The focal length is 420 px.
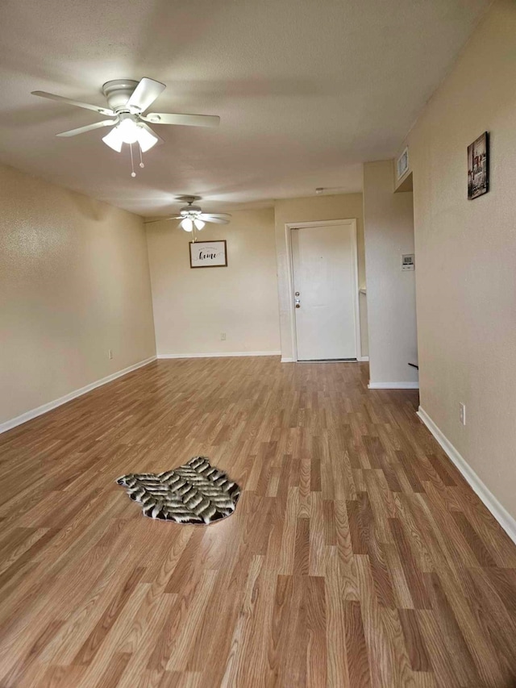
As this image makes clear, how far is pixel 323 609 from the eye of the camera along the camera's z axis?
149cm

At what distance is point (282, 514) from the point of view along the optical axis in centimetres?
212

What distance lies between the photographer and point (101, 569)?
69.6 inches

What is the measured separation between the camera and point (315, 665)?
1.27 meters

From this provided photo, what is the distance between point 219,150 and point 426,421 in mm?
2803

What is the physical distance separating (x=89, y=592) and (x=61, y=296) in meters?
3.63

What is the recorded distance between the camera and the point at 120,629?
1.44 m

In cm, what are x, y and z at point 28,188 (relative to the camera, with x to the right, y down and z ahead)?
(-222, -150, 406)

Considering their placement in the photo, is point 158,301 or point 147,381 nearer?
point 147,381

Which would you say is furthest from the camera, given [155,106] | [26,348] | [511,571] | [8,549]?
[26,348]

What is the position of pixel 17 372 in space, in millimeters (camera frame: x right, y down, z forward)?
(-2216, 260, 3867)

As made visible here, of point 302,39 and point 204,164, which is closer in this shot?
point 302,39

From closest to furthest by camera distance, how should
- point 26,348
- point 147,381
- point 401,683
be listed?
point 401,683, point 26,348, point 147,381

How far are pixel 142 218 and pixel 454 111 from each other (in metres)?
5.36

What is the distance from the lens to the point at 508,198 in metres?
1.74

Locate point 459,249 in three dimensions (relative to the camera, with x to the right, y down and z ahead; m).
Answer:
(1.12, -0.53, 2.35)

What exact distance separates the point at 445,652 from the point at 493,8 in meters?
2.49

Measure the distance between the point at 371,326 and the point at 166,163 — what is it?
8.47ft

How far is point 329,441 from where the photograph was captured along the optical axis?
3035 mm

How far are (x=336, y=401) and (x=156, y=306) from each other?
4.11 m

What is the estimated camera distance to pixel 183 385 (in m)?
5.14

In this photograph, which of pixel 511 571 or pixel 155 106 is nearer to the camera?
pixel 511 571

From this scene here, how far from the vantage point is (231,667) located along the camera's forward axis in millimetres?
1277
